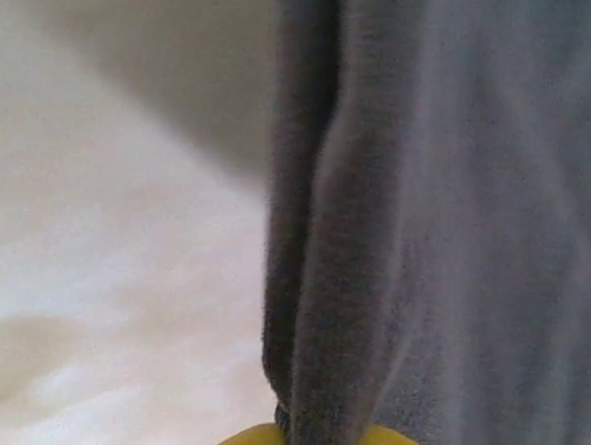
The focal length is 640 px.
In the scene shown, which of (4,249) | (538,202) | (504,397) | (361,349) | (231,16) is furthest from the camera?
(538,202)

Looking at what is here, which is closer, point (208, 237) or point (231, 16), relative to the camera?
point (231, 16)

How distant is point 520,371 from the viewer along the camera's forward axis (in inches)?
8.68

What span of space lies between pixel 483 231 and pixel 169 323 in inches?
4.57

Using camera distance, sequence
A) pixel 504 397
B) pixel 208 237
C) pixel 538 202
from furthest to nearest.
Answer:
pixel 538 202, pixel 504 397, pixel 208 237

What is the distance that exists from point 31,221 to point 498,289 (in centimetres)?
15.9

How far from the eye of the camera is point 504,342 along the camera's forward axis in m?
0.22

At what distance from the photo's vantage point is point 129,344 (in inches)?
7.06

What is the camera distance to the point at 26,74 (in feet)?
0.42

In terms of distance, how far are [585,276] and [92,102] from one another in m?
0.20

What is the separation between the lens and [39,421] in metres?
0.16

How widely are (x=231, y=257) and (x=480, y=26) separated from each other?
0.426ft

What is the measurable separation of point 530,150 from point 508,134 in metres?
0.01

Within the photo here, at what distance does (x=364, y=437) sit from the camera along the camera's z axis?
0.283 feet

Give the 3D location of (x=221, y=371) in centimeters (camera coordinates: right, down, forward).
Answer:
(-2.6, 5.2, 22.0)

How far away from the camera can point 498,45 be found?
0.821 feet

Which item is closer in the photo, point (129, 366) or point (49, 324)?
point (49, 324)

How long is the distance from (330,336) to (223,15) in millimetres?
106

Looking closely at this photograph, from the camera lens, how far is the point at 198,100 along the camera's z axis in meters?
0.17

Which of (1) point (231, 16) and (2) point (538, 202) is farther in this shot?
(2) point (538, 202)

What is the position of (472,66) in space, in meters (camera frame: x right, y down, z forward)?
(0.066, -0.058, 0.236)

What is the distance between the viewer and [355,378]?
8.4 cm

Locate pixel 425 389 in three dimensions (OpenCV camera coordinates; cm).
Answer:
(3.7, 4.8, 18.0)
